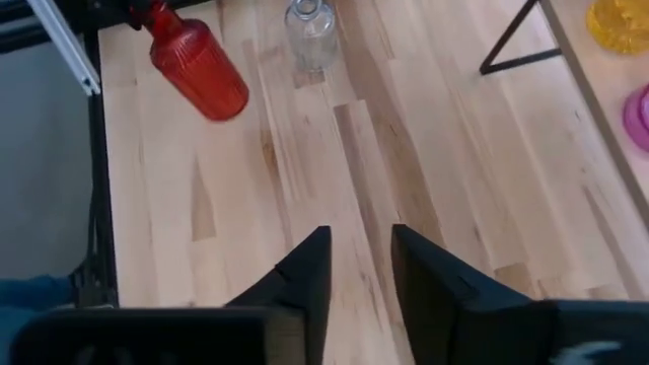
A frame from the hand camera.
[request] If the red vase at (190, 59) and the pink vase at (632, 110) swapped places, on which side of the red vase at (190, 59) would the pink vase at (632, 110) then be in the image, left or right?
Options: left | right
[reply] left
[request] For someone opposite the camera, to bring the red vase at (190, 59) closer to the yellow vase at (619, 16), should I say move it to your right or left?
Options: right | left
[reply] left
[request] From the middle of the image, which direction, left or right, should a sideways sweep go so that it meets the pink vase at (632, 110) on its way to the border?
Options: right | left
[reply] right
